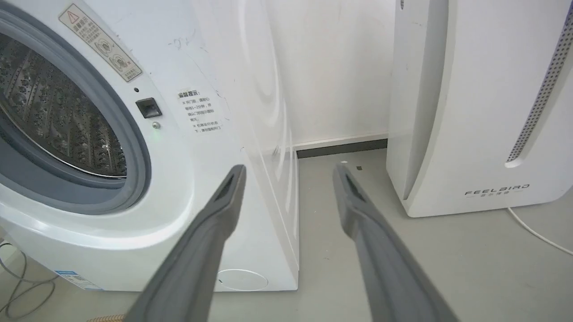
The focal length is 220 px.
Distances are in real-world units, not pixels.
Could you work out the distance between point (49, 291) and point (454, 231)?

about 120.4 cm

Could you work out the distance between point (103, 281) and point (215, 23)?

about 67.4 cm

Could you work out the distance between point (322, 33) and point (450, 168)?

about 48.7 cm

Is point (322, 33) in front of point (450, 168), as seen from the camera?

no

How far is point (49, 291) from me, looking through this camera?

about 64.3 cm

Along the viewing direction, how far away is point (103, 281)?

about 53.5 cm

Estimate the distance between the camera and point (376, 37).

about 63.1 cm

